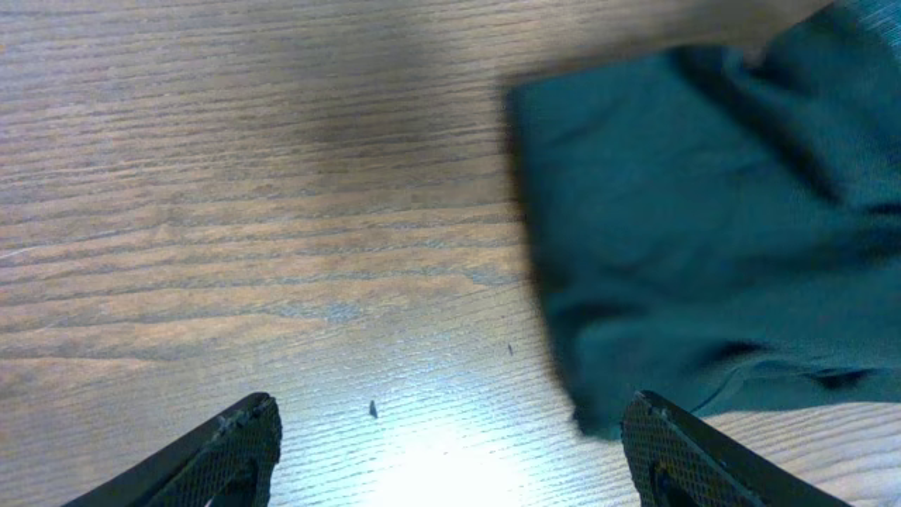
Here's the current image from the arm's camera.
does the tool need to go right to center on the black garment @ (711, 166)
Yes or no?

yes

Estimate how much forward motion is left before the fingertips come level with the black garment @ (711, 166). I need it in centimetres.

20.0cm

